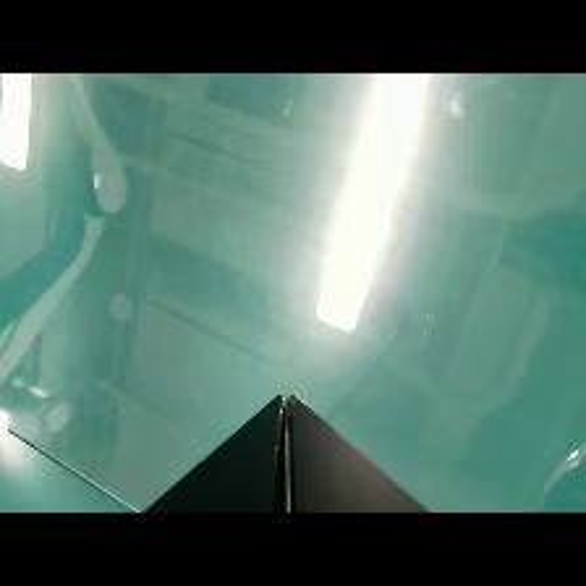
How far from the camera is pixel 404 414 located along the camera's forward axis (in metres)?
0.323

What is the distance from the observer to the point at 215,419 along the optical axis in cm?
40.3

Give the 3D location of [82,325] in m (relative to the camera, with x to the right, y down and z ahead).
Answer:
(-0.125, 0.000, 0.437)

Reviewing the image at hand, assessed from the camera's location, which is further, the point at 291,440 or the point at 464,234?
the point at 464,234

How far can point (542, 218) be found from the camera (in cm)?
26.2

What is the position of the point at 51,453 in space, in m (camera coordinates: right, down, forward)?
(-0.173, 0.109, 0.511)

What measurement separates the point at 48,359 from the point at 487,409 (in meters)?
0.325

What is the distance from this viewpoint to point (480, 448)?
0.309 metres

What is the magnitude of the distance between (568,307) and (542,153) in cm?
6.9

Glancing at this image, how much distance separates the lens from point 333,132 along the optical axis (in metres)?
0.298

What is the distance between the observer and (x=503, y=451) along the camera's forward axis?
304 mm

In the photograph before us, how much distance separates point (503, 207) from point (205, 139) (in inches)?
6.38

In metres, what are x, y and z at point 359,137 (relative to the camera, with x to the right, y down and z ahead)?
(0.051, -0.092, 0.293)

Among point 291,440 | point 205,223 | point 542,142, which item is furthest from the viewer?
point 205,223

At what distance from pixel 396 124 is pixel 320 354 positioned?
130mm

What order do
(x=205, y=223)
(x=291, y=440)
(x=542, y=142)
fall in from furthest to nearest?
(x=205, y=223), (x=542, y=142), (x=291, y=440)

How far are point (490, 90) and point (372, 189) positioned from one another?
0.220ft

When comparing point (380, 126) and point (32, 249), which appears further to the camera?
point (32, 249)

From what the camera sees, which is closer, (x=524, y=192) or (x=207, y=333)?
(x=524, y=192)

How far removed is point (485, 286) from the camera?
282 millimetres

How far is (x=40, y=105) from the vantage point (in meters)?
0.391

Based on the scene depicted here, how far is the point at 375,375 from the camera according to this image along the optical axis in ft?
1.067

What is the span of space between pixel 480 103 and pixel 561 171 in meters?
0.045
